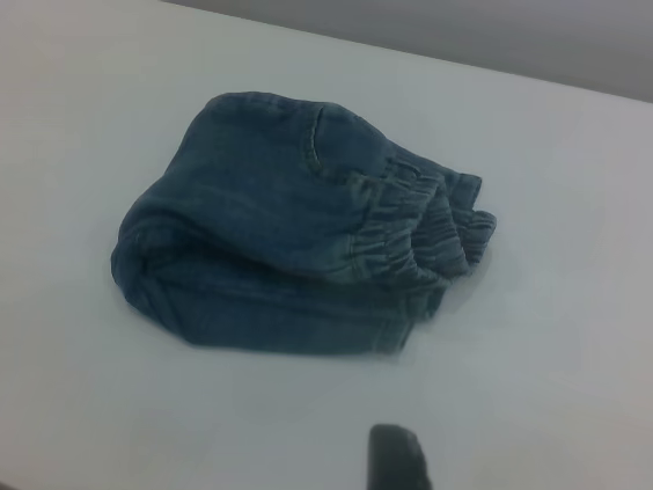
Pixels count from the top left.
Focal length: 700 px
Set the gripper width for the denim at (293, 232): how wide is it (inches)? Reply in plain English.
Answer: The real width of the denim at (293, 232) is roughly 9.5 inches.
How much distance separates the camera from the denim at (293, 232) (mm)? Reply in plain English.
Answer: From the viewpoint of this photo, the denim at (293, 232) is 510 millimetres away.
